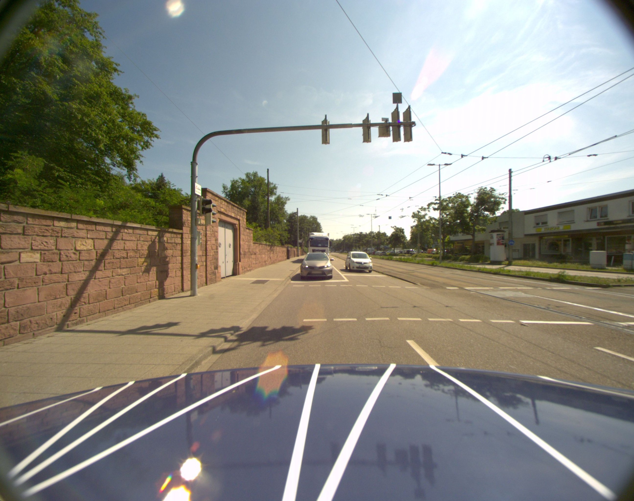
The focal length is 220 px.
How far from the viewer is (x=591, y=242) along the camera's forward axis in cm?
2576

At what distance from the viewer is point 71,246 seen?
4214 mm

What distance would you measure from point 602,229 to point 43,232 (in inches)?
1507

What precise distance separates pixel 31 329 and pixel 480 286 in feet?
45.8

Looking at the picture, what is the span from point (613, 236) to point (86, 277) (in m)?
40.3

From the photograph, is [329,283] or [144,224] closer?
[144,224]

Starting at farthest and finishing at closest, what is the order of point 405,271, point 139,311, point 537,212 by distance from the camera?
point 537,212, point 405,271, point 139,311

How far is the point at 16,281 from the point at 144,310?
2.68 metres

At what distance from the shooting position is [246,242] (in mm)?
13982

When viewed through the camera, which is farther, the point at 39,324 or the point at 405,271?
the point at 405,271

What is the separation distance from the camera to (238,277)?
12.5m

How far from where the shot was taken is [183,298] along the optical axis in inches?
255

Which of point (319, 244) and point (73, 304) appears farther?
point (319, 244)

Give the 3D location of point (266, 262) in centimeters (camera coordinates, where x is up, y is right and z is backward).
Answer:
(-78, -444, -1895)

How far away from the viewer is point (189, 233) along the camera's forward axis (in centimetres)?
807

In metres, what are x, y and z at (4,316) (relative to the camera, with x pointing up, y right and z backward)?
(-0.94, -4.66, -3.30)

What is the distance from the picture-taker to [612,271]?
16775 millimetres

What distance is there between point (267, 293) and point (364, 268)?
920 cm

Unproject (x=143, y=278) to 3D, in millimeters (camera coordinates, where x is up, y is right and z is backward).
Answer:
(-675, -4648, -5924)

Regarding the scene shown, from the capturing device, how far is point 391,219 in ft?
84.3

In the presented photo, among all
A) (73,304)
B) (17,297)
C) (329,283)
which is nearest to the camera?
(17,297)

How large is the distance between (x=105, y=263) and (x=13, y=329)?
172cm

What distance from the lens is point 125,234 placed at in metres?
5.37
